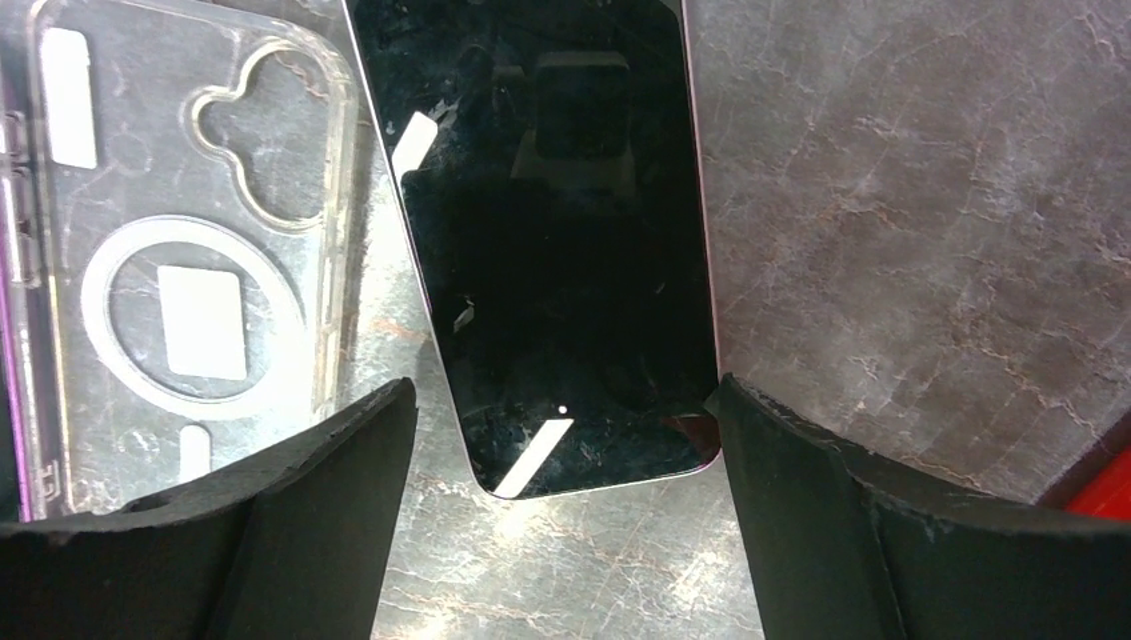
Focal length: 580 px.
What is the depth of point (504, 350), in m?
0.15
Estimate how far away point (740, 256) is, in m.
0.15
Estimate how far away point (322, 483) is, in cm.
9.3
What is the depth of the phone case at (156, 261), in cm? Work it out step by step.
Actual size ≈ 7.9 cm
Edges: (14, 252), (344, 275)
Size in the image = sqrt((344 - 14)^2 + (275 - 252)^2) = 331 px
Distance from the camera = focal length * actual size / size in the image = 580 * 7.9 / 331 = 13.8 cm
